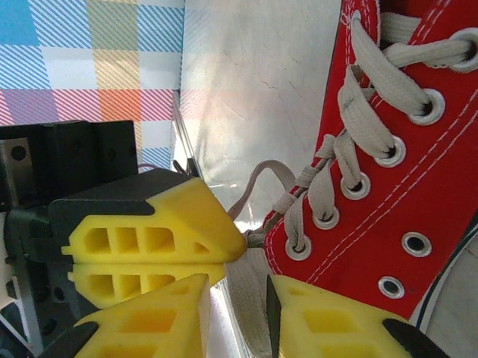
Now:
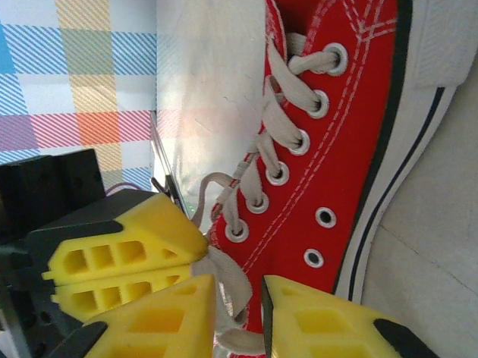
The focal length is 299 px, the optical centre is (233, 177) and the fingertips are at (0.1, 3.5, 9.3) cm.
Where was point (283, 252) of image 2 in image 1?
[350, 276]
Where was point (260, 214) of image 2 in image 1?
[326, 229]
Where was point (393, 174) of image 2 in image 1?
out of view
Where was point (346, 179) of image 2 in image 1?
[455, 204]
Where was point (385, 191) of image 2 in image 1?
out of view
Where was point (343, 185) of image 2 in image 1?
[449, 210]
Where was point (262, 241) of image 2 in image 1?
[326, 260]
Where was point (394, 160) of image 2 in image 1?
out of view
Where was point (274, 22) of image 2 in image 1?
out of view
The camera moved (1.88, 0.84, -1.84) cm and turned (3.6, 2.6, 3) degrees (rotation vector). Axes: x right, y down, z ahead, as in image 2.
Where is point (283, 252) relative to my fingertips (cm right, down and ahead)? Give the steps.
Match in image 1: (350, 276)
Lens distortion: small
With the camera's turn undone = (350, 276) rotated by (-3.6, -2.6, -3) degrees = (343, 289)
Parallax in x = 343 - 283 = 60 px
Pixels from centre = 343 - 233 = 110 px
Depth = (focal length * move right - pixels from centre * move ahead) / parallax = (299 * 1.88 - 110 * (-1.84)) / 60 = (562.12 - (-202.4)) / 60 = 764.52 / 60 = 12.7 cm
Right of the camera = (x - centre x) * depth / focal length = (283 - 233) * 12.7 / 299 = 2.1 cm
Down from the camera = (y - centre y) * depth / focal length = (252 - 177) * 12.7 / 299 = 3.2 cm
From the fingertips = (right, down, depth) - fingertips = (2.1, 3.2, 12.7) - (0.1, 3.5, 9.3) = (2.0, -0.3, 3.4) cm
Between the fingers? no
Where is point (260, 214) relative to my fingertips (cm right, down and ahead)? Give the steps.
Match in image 1: (326, 229)
Lens distortion: small
With the camera's turn undone = (326, 229) rotated by (-3.6, -2.6, -3) degrees = (315, 243)
Parallax in x = 315 - 260 = 55 px
Pixels from centre = 315 - 233 = 82 px
Depth = (focal length * move right - pixels from centre * move ahead) / parallax = (299 * 1.88 - 82 * (-1.84)) / 55 = (562.12 - (-150.88)) / 55 = 713 / 55 = 13.0 cm
Right of the camera = (x - centre x) * depth / focal length = (260 - 233) * 13.0 / 299 = 1.2 cm
Down from the camera = (y - centre y) * depth / focal length = (214 - 177) * 13.0 / 299 = 1.6 cm
From the fingertips = (right, down, depth) - fingertips = (1.2, 1.6, 13.0) - (0.1, 3.5, 9.3) = (1.1, -1.9, 3.7) cm
Between the fingers? no
